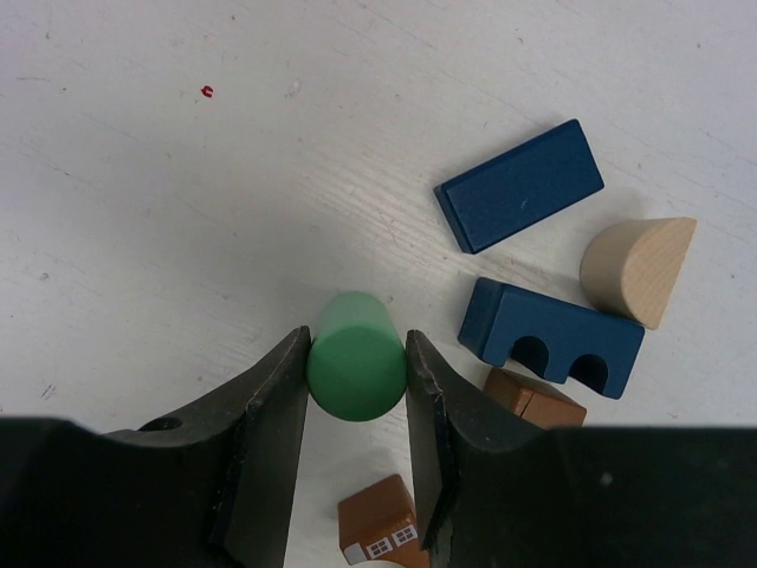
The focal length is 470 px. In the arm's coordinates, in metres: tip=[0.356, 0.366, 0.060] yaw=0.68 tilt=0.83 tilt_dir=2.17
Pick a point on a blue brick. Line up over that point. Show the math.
Blue brick: at (518, 185)
Spot straight below the gripper: (359, 342)
Error right in the picture ≈ 0.060 m
Error up in the picture ≈ 0.055 m
Picture right, in the arm's axes = (cos(yaw), sin(yaw)) = (cos(0.68), sin(0.68)) = (0.778, 0.629)
Picture up, in the arm's axes = (-sin(yaw), cos(yaw)) = (-0.629, 0.778)
Move = error right × picture right + error up × picture up = 0.060 × (0.778, 0.629) + 0.055 × (-0.629, 0.778) = (0.012, 0.081) m
Goal = tip + move = (0.356, 0.366) + (0.012, 0.081) = (0.368, 0.447) m
Length of the move = √(0.012² + 0.081²) = 0.082 m
Lined up already (within 0.02 m)? 0.082 ≥ 0.02, so no
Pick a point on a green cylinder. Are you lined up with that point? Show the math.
Green cylinder: at (355, 369)
Spot straight below the gripper: (359, 342)
Error right in the picture ≈ -0.002 m
Error up in the picture ≈ -0.005 m
Picture right, in the arm's axes = (cos(yaw), sin(yaw)) = (cos(0.68), sin(0.68)) = (0.778, 0.629)
Picture up, in the arm's axes = (-sin(yaw), cos(yaw)) = (-0.629, 0.778)
Move = error right × picture right + error up × picture up = -0.002 × (0.778, 0.629) + (-0.005) × (-0.629, 0.778) = (0.002, -0.005) m
Goal = tip + move = (0.356, 0.366) + (0.002, -0.005) = (0.358, 0.361) m
Length of the move = √(0.002² + (-0.005)²) = 0.005 m
Lined up (within 0.02 m)? 0.005 < 0.02, so yes
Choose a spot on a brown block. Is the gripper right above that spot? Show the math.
Brown block: at (534, 398)
Spot straight below the gripper: (359, 342)
Error right in the picture ≈ 0.065 m
Error up in the picture ≈ -0.023 m
Picture right, in the arm's axes = (cos(yaw), sin(yaw)) = (cos(0.68), sin(0.68)) = (0.778, 0.629)
Picture up, in the arm's axes = (-sin(yaw), cos(yaw)) = (-0.629, 0.778)
Move = error right × picture right + error up × picture up = 0.065 × (0.778, 0.629) + (-0.023) × (-0.629, 0.778) = (0.065, 0.023) m
Goal = tip + move = (0.356, 0.366) + (0.065, 0.023) = (0.421, 0.389) m
Length of the move = √(0.065² + 0.023²) = 0.069 m
Lined up (within 0.02 m)? 0.069 ≥ 0.02, so no
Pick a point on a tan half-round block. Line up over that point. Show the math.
Tan half-round block: at (639, 270)
Spot straight below the gripper: (359, 342)
Error right in the picture ≈ 0.103 m
Error up in the picture ≈ 0.024 m
Picture right, in the arm's axes = (cos(yaw), sin(yaw)) = (cos(0.68), sin(0.68)) = (0.778, 0.629)
Picture up, in the arm's axes = (-sin(yaw), cos(yaw)) = (-0.629, 0.778)
Move = error right × picture right + error up × picture up = 0.103 × (0.778, 0.629) + 0.024 × (-0.629, 0.778) = (0.065, 0.083) m
Goal = tip + move = (0.356, 0.366) + (0.065, 0.083) = (0.421, 0.449) m
Length of the move = √(0.065² + 0.083²) = 0.105 m
Lined up already (within 0.02 m)? 0.105 ≥ 0.02, so no
